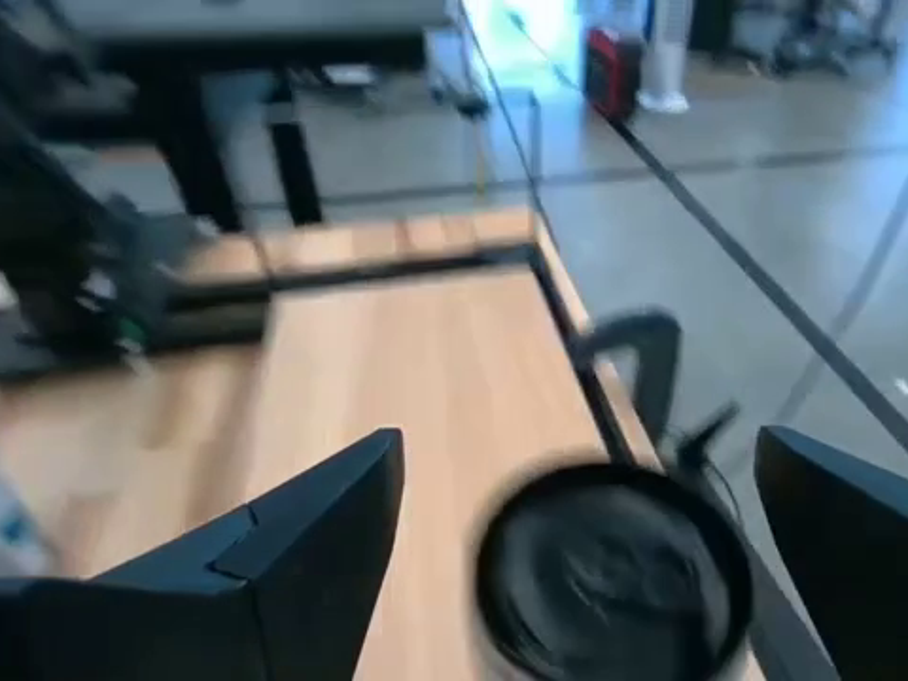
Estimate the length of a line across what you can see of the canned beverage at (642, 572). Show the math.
Physical size: about 5.4 cm
Endpoints: (475, 572), (748, 572)
Size in the image = 748 - 475 = 273 px
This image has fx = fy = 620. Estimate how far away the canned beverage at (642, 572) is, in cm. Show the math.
Distance from the camera = focal length * physical size / size in the image = 620 * 5.4 / 273 = 12.3 cm
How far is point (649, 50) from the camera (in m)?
3.321
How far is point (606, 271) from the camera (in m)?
2.144
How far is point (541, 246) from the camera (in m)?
0.570
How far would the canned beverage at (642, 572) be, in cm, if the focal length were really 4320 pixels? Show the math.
Distance from the camera = focal length * physical size / size in the image = 4320 * 5.4 / 273 = 85.5 cm
